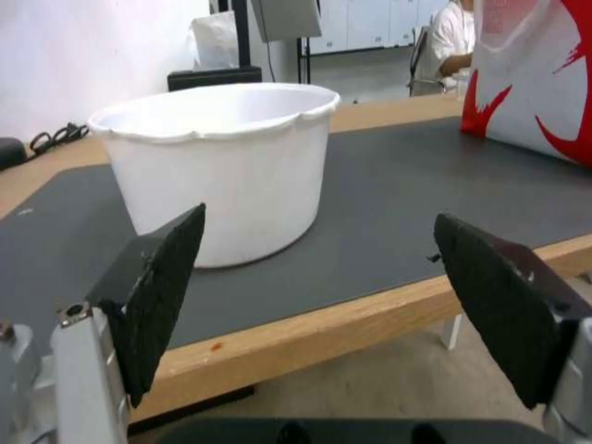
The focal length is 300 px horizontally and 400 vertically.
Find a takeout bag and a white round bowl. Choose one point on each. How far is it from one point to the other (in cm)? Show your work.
Takeout bag: at (536, 74), depth ~ 39.7 cm
White round bowl: at (225, 166), depth ~ 21.9 cm
Gap across the image ~ 39.4 cm
Depth gap = 39.7 - 21.9 = 17.8 cm
Total distance = sqrt(gap across the image**2 + depth gap**2) = sqrt(39.4**2 + 17.8**2) = 43.2 cm
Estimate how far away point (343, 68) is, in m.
3.05
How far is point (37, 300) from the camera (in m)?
0.23
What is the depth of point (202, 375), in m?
0.18
